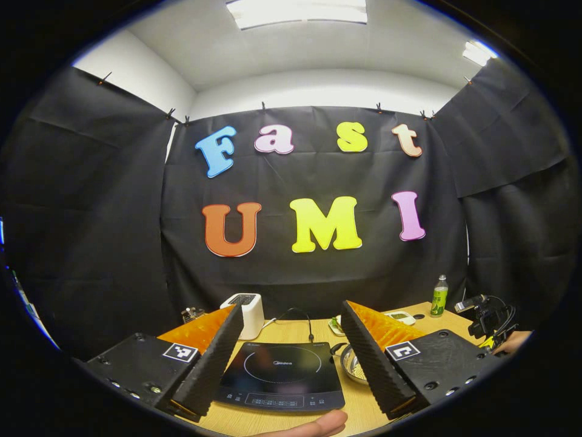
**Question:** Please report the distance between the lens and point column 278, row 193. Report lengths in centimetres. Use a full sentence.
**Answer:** Point column 278, row 193 lies at roughly 102.3 centimetres from the camera.

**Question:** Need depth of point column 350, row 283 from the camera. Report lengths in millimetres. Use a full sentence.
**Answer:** The z-distance from the camera to point column 350, row 283 is 878 millimetres.

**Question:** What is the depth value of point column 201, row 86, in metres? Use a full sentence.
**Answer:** The estimated depth of point column 201, row 86 from the camera is 1.837 metres.

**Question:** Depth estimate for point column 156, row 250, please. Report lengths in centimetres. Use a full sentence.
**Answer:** Point column 156, row 250 appears at a camera distance of 85.2 centimetres.

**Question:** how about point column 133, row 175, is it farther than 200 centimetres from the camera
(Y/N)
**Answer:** N.

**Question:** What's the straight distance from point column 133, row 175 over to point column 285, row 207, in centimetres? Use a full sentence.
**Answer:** From point column 133, row 175 to point column 285, row 207 it is 89.5 centimetres.

